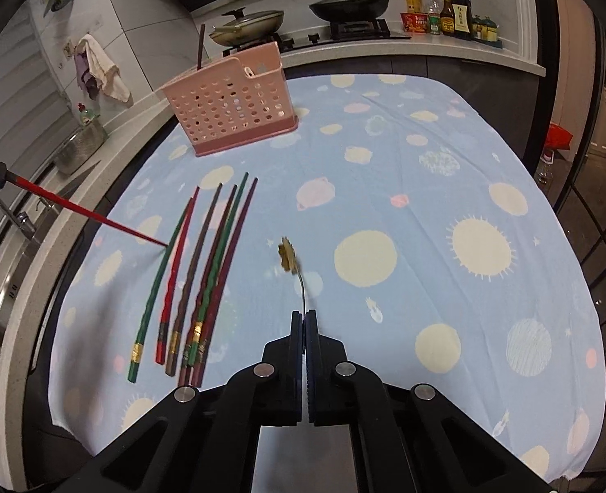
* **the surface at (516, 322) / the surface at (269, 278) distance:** 0.206 metres.
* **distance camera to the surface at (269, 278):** 0.210 metres.
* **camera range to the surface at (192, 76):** 0.278 metres.
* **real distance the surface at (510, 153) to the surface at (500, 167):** 0.054 metres.
